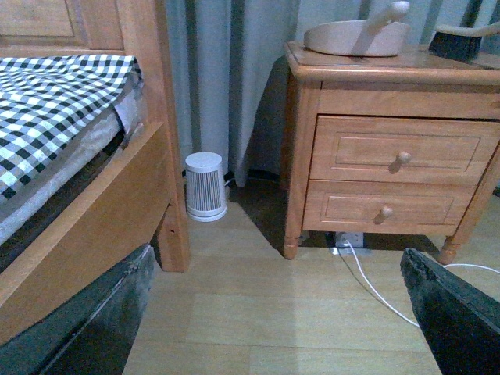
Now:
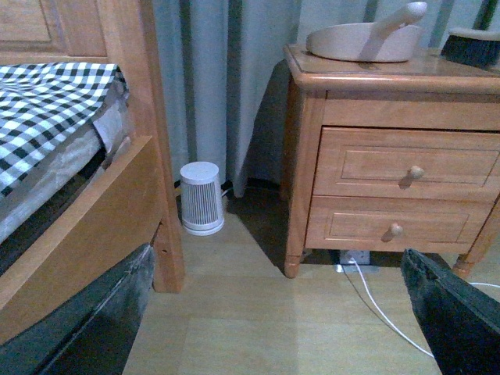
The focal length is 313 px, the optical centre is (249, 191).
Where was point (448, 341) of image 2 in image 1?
on the gripper
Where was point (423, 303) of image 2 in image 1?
on the gripper
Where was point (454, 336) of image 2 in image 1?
on the gripper
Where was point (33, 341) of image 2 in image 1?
on the gripper
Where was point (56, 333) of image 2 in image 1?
on the gripper
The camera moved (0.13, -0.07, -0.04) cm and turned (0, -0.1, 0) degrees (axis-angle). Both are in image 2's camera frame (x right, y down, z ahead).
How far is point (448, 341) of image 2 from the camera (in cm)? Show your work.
In image 1: it moves with the camera, so can't triangulate
Depth by eye ≈ 8.0 cm
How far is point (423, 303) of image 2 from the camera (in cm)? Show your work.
In image 1: it moves with the camera, so can't triangulate
Depth by eye ≈ 8.9 cm
